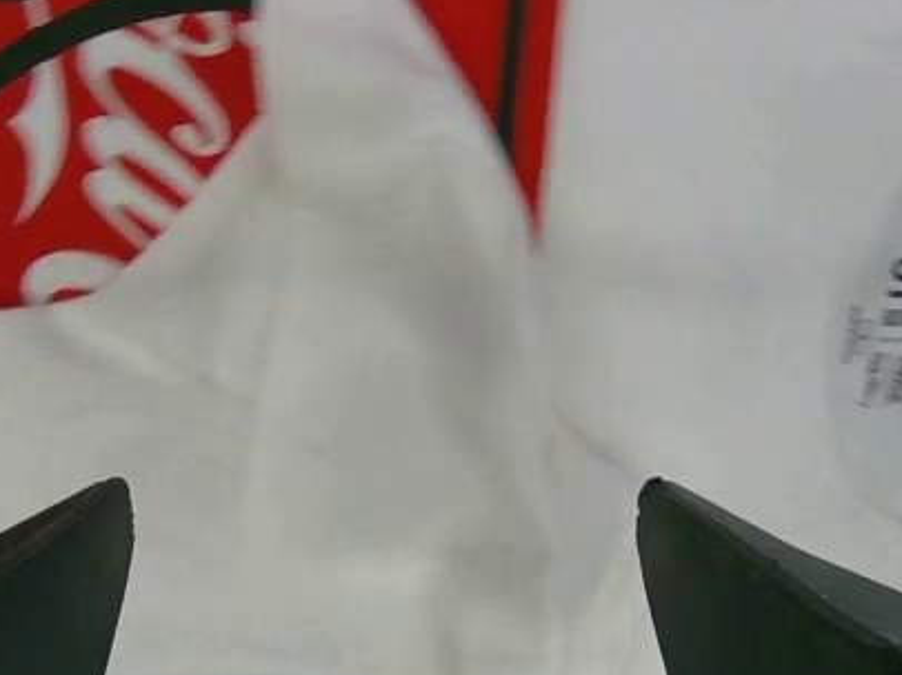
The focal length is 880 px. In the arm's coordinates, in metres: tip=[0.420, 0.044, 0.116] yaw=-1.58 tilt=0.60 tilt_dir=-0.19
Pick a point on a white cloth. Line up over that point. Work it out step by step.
White cloth: at (307, 380)
Going straight down, the gripper lands at: (339, 356)
Error right in the picture ≈ -0.009 m
Error up in the picture ≈ -0.007 m
Picture right, in the arm's axes = (cos(yaw), sin(yaw)) = (cos(-1.58), sin(-1.58)) = (-0.009, -1.000)
Picture up, in the arm's axes = (-sin(yaw), cos(yaw)) = (1.000, -0.009)
Move = error right × picture right + error up × picture up = -0.009 × (-0.009, -1.000) + (-0.007) × (1.000, -0.009) = (-0.007, 0.009) m
Goal = tip + move = (0.420, 0.044) + (-0.007, 0.009) = (0.413, 0.053) m
Length of the move = √((-0.007)² + 0.009²) = 0.011 m
Lined up before the move (within 0.02 m)? 0.011 < 0.02, so yes
